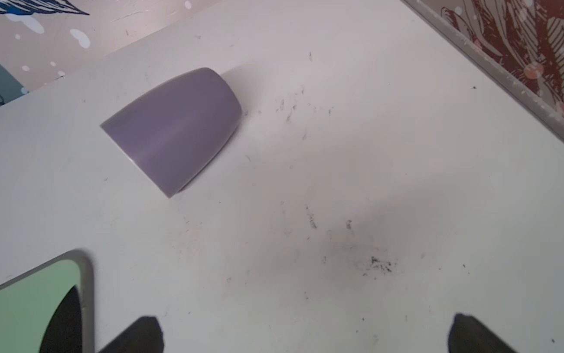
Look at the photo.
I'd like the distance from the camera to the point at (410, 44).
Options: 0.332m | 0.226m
0.332m
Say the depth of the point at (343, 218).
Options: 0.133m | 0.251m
0.251m
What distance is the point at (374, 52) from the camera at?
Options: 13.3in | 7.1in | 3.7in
13.3in
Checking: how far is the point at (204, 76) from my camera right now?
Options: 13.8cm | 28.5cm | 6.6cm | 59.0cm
28.5cm
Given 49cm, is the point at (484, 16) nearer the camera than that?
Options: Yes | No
Yes
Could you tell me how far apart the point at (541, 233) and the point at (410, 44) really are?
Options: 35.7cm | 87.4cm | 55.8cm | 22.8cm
22.8cm
